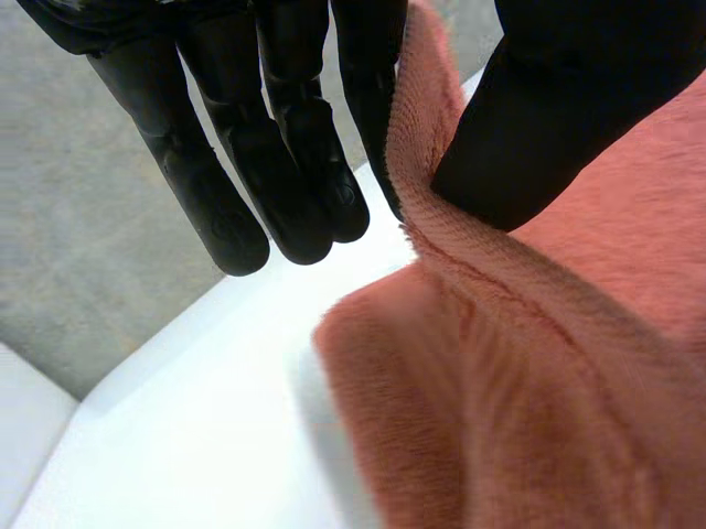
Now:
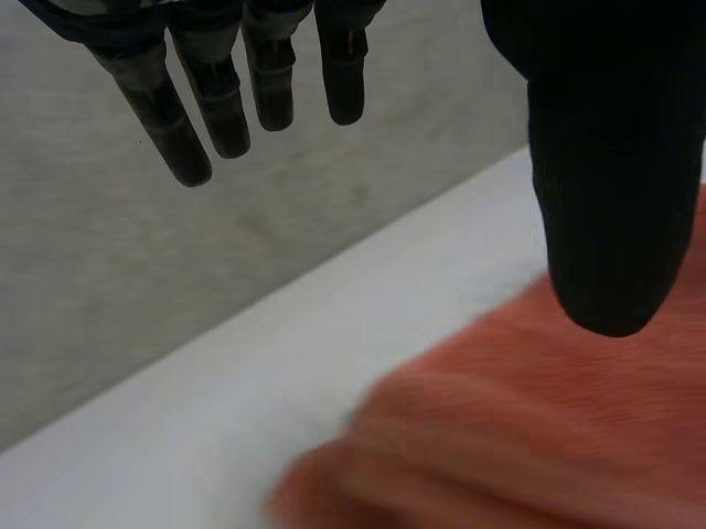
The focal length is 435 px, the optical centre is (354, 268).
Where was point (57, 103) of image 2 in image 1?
out of view
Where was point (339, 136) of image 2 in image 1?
out of view
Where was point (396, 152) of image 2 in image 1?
out of view
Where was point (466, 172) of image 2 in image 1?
out of view
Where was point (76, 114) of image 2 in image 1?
out of view
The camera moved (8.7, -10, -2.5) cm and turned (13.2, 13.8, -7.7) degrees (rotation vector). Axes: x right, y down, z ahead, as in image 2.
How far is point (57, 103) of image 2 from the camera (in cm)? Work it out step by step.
Match in image 1: out of view, so can't triangulate
Depth ≈ 50.5 cm
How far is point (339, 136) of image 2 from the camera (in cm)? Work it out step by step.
Match in image 1: out of view, so can't triangulate
Depth ≈ 69.3 cm
